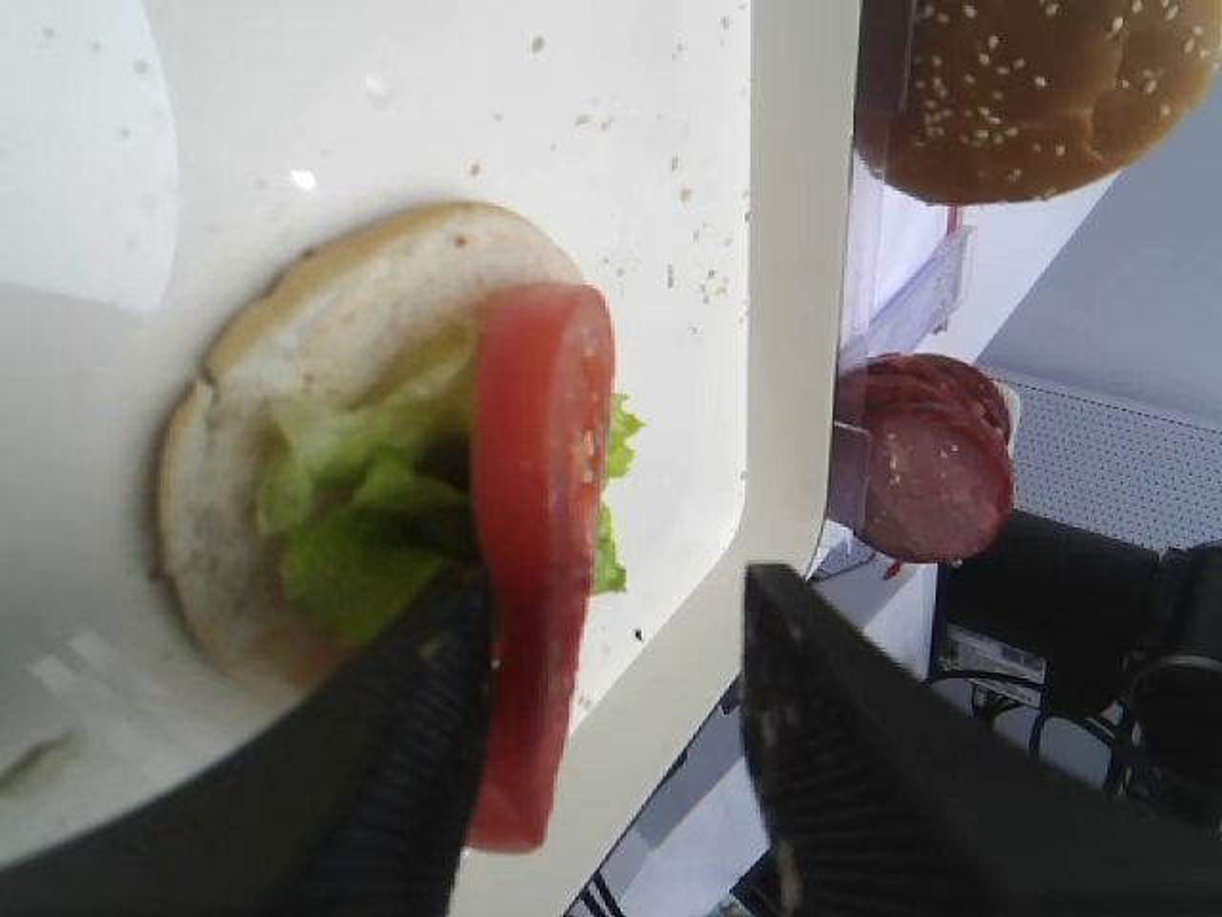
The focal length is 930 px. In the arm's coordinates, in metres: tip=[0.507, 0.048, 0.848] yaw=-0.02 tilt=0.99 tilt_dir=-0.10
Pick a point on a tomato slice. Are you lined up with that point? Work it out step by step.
Tomato slice: pixel (543, 497)
Going straight down, the gripper lands at: (570, 609)
Offset right in the image ≈ -0.003 m
Offset up in the image ≈ 0.019 m
Image right, in the arm's axes = (cos(yaw), sin(yaw)) = (cos(-0.02), sin(-0.02)) = (1.000, -0.020)
Image up, in the arm's axes = (-sin(yaw), cos(yaw)) = (0.020, 1.000)
Move = offset right * image right + offset up * image up = -0.003 * (1.000, -0.020) + 0.019 * (0.020, 1.000) = (-0.003, 0.019) m
Goal = tip + move = (0.507, 0.048) + (-0.003, 0.019) = (0.504, 0.067) m
Length of the move = sqrt((-0.003)^2 + 0.019^2) = 0.019 m
Lined up (within 0.02 m)? 0.019 < 0.02, so yes
